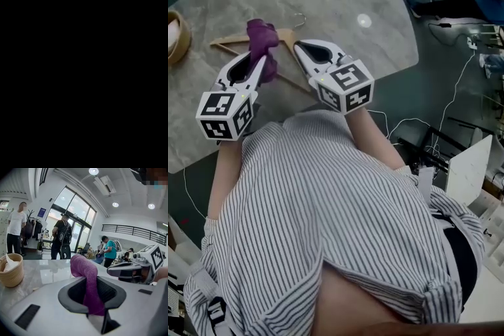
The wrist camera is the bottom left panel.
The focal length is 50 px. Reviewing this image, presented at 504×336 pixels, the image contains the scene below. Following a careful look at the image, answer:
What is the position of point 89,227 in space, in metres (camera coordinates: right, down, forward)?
(0.538, -2.334, 4.420)

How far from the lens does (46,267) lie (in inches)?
13.76

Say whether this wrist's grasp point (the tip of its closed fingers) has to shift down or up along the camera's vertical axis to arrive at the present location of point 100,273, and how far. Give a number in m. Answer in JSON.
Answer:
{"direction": "down", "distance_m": 0.181}

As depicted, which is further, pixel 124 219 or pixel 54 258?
pixel 124 219

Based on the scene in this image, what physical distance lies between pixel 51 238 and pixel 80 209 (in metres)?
3.227

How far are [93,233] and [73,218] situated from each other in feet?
7.592

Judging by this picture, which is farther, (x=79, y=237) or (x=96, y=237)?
(x=96, y=237)

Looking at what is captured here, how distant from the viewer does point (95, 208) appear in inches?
149.45

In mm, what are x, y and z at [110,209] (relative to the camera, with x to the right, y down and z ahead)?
(2952, -5081, 4268)

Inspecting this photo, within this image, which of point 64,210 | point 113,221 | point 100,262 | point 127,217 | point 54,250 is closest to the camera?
point 54,250

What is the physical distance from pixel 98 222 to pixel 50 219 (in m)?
4.329

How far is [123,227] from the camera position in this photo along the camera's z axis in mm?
3479

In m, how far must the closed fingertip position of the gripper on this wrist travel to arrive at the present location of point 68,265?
0.436

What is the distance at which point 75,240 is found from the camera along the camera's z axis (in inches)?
155.75

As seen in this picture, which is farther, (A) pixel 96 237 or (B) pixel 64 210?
(A) pixel 96 237

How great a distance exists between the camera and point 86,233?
4.469m

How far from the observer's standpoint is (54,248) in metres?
1.188

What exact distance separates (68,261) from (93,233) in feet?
14.768

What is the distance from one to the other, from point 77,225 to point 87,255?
2458 millimetres

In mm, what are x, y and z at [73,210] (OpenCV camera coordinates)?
(-861, -2920, 2952)

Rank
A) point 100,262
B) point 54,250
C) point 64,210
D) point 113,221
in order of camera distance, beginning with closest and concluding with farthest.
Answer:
point 54,250
point 100,262
point 64,210
point 113,221

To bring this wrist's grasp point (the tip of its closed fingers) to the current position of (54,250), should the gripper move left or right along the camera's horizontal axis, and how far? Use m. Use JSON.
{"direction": "left", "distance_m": 0.764}

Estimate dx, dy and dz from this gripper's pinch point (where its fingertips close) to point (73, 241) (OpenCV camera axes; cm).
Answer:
(-88.3, -82.8, 372.1)

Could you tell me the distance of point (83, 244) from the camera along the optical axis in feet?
15.206

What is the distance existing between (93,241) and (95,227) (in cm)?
143.1

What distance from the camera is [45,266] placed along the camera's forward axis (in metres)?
0.358

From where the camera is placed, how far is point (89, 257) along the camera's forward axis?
3.974 m
